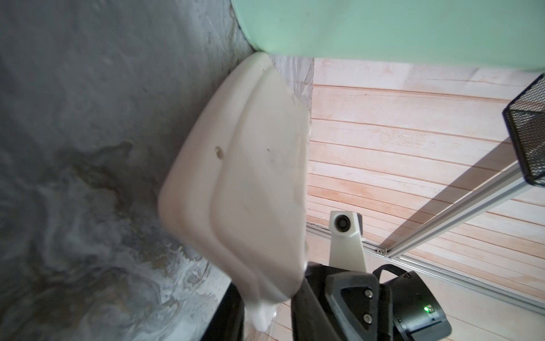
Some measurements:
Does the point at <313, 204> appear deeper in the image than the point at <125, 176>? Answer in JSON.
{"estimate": true}
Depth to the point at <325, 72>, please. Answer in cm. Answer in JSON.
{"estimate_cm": 31.8}
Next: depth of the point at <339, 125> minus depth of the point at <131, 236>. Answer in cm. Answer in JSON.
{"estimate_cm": 33.6}
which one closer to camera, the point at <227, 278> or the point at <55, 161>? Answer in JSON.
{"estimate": "point at <55, 161>"}
